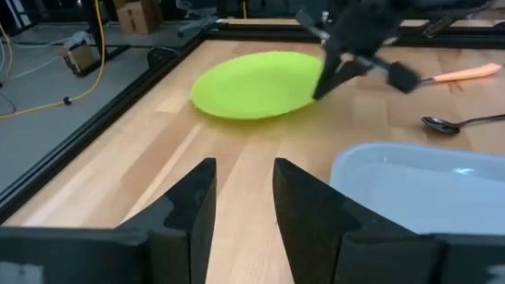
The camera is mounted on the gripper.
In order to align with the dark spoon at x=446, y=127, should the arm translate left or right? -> Right.
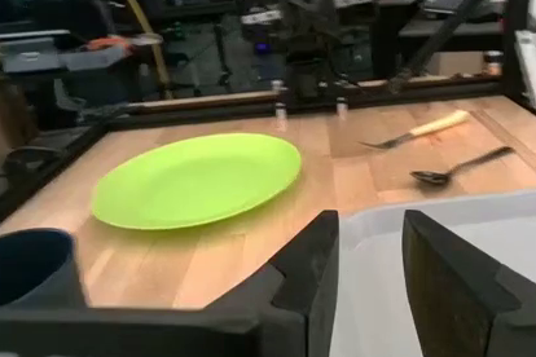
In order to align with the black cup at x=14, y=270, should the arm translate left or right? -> Left.
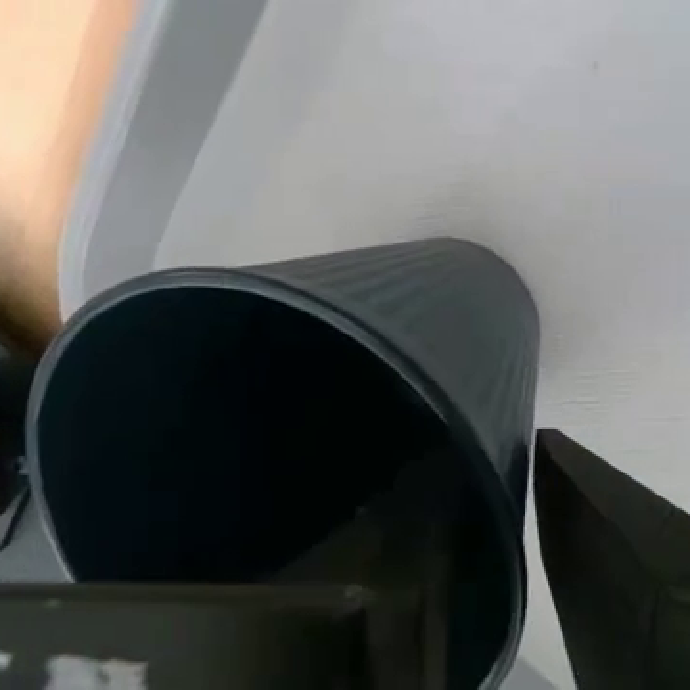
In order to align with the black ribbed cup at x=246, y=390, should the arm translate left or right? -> Left.
